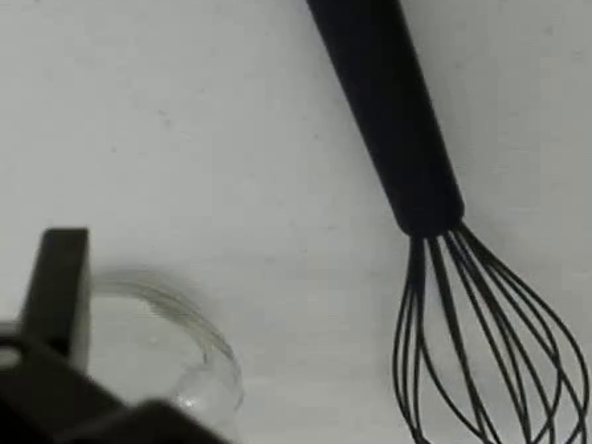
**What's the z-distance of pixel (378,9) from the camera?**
Somewhere near 26.9 centimeters.

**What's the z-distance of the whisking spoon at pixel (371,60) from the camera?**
Somewhere near 27.8 centimeters.

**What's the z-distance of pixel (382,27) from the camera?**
Somewhere near 27.3 centimeters.

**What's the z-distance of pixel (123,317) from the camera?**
Somewhere near 33.4 centimeters.

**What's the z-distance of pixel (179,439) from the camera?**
Somewhere near 9.4 centimeters.

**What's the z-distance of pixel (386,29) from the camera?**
Somewhere near 27.4 centimeters.

